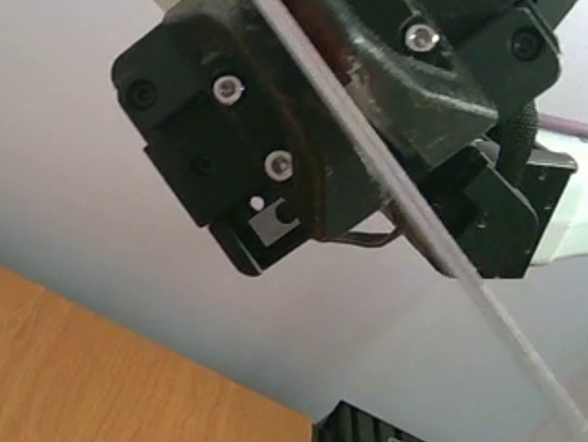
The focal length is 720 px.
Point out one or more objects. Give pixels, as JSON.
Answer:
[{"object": "card", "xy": [303, 50]}]

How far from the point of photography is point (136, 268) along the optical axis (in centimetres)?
81.5

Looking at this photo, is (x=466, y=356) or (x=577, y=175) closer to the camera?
(x=577, y=175)

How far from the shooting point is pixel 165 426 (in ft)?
2.228

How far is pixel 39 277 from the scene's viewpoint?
0.820m

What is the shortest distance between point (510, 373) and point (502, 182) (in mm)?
644

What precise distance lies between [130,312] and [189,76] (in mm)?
693

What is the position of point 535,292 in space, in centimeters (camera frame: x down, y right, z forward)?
(8.0, 27.4, 82.6)

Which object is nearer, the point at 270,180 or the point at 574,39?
the point at 270,180

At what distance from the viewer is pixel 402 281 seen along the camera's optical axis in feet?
2.682

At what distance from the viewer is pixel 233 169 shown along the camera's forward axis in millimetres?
186

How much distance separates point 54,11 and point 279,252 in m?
0.617

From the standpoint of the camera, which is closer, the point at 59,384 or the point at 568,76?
the point at 59,384

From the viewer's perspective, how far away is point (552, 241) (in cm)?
31.9

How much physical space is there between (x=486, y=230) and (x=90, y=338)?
1.797ft

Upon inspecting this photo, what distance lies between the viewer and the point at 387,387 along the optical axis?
866mm

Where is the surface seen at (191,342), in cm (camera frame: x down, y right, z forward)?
(14.0, -12.0, 84.6)

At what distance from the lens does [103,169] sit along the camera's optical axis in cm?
77.5
